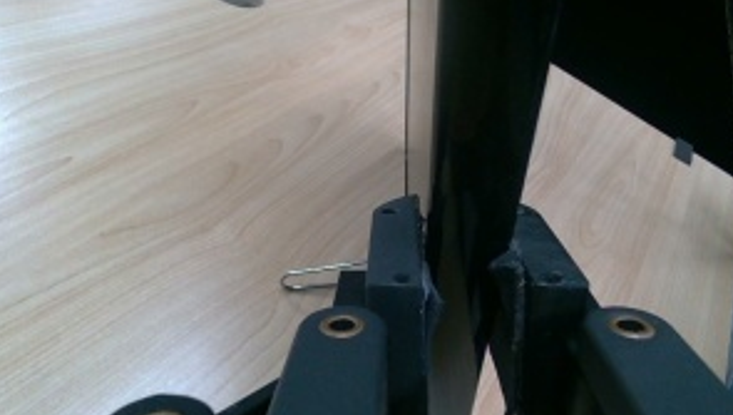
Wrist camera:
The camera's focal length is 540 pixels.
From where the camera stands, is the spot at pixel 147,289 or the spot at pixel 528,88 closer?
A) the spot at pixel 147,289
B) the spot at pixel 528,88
B) the spot at pixel 528,88
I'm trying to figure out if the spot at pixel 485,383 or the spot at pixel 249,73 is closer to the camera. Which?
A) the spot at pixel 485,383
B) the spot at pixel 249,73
A) the spot at pixel 485,383
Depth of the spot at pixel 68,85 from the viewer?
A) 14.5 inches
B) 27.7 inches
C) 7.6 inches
A) 14.5 inches
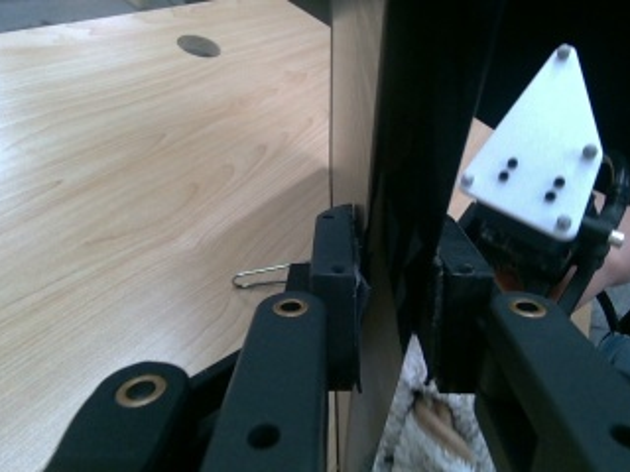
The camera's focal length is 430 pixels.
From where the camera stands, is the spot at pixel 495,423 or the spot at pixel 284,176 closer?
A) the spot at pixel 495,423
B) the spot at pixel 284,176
A) the spot at pixel 495,423
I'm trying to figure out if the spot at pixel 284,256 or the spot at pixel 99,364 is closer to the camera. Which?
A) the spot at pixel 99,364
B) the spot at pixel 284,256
A) the spot at pixel 99,364
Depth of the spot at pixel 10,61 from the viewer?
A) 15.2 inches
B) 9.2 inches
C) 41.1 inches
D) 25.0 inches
A) 15.2 inches
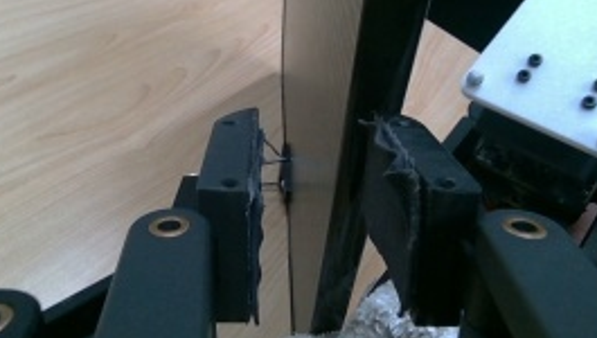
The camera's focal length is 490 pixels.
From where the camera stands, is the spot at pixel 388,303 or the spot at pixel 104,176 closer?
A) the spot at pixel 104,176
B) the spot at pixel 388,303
B) the spot at pixel 388,303
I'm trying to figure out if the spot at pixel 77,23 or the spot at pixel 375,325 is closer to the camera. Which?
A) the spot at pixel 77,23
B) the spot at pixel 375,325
B) the spot at pixel 375,325
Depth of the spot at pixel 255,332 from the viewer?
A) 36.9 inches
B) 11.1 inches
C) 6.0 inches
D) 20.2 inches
B) 11.1 inches
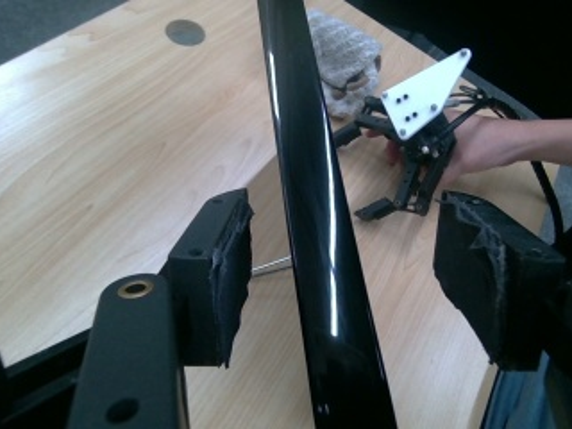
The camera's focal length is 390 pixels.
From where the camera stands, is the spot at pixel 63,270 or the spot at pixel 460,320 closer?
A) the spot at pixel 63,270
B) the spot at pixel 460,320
A) the spot at pixel 63,270
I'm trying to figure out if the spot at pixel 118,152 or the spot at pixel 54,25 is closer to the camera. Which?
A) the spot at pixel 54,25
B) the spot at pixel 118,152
B) the spot at pixel 118,152
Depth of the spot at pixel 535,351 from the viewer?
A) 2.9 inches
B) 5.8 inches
A) 2.9 inches
